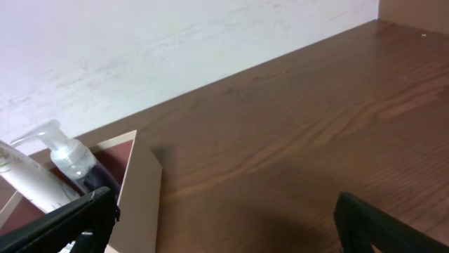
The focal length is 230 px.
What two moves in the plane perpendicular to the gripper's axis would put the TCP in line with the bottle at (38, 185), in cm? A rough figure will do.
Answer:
Move 26 cm to the left and 14 cm down.
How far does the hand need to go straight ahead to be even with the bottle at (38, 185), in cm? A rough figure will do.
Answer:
18 cm along the approach axis.
